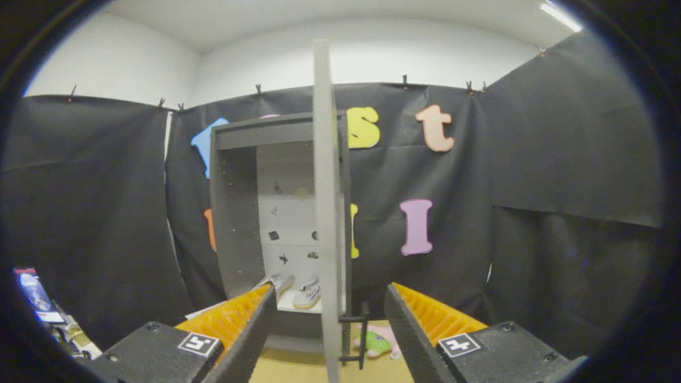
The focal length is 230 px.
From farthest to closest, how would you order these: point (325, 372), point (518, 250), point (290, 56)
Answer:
point (290, 56) → point (518, 250) → point (325, 372)

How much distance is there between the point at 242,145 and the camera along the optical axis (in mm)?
561

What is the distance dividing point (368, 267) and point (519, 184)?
816 millimetres

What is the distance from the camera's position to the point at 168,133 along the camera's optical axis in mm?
1001

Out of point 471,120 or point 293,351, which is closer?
point 293,351

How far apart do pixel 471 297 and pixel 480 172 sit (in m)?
0.727

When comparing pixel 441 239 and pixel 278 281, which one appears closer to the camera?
pixel 278 281

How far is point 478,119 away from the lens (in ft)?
3.147

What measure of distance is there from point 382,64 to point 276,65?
0.719 metres

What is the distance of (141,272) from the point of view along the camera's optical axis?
0.742 meters

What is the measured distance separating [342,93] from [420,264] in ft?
3.308

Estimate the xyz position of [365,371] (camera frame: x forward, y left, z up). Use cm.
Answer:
(53.7, -9.9, -69.8)

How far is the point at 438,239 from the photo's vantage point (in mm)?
977

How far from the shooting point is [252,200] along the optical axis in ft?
2.603

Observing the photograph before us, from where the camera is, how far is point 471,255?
36.72 inches

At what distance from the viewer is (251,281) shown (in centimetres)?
71.0

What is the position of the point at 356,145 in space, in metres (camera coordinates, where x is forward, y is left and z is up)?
(1.018, -0.075, 0.242)

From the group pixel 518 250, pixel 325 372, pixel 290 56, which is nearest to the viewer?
pixel 325 372

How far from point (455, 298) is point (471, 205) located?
543 millimetres

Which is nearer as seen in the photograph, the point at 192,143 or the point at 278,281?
the point at 278,281

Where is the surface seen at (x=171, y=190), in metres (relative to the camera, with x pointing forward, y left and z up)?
(0.986, 0.903, 0.025)

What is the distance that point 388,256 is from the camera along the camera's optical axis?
98.8 centimetres

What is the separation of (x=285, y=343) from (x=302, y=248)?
41.1cm
